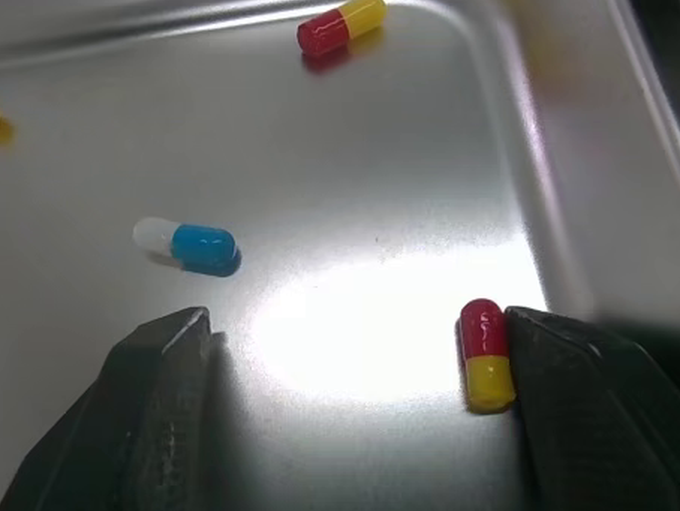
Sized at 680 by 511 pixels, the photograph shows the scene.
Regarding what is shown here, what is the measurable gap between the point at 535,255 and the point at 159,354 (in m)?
0.070

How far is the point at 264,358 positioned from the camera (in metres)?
0.107

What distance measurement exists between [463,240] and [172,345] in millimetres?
58

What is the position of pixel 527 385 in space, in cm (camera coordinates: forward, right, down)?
(9.7, 3.1, 2.1)

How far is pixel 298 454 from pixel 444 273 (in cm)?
4.2

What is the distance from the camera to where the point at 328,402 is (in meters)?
0.103

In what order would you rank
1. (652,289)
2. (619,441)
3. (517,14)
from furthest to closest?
(517,14), (652,289), (619,441)

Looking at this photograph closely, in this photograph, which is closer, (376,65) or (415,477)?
(415,477)

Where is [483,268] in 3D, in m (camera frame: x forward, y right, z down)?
(0.111, 0.027, 0.003)

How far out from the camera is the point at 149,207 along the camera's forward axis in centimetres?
12.2

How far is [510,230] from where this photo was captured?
11.3cm

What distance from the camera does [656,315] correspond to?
9.1 centimetres

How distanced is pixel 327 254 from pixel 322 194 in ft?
0.044

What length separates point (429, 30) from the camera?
133mm

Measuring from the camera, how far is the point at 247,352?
0.108 m

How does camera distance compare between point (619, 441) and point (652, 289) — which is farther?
point (652, 289)

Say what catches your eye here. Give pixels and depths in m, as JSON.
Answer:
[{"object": "red-yellow capsule", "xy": [486, 354], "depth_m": 0.099}, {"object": "blue-white capsule", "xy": [187, 245], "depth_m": 0.108}]

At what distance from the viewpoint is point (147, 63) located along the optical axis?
0.137m
